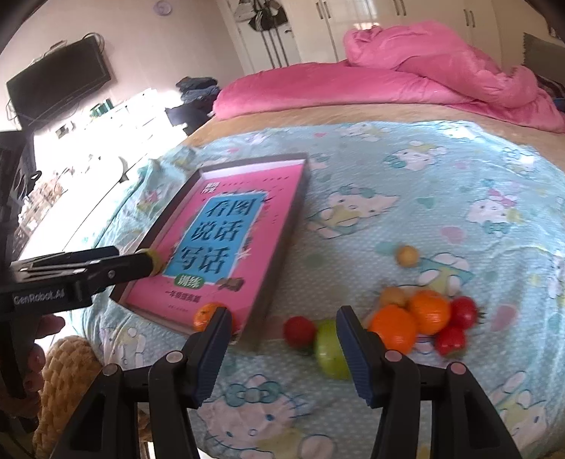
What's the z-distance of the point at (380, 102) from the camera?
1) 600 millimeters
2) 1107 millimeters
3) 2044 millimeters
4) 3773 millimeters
1
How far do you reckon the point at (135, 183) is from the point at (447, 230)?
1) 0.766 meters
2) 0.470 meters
1
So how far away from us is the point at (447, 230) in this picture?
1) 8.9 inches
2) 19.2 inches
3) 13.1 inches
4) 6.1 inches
1
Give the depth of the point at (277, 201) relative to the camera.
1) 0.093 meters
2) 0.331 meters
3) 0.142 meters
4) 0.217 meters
2
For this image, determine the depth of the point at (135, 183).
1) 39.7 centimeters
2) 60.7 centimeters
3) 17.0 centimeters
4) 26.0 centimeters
2
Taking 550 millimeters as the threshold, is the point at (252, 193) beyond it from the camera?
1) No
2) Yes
1
